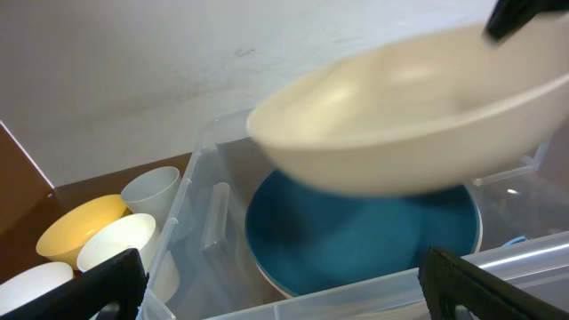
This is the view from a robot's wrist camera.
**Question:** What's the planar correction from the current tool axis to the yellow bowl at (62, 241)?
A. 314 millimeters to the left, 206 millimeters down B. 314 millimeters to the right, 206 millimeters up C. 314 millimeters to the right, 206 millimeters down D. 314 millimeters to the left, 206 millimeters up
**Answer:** A

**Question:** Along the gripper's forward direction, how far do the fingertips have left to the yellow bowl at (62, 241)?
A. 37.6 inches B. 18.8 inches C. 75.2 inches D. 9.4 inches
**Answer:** D

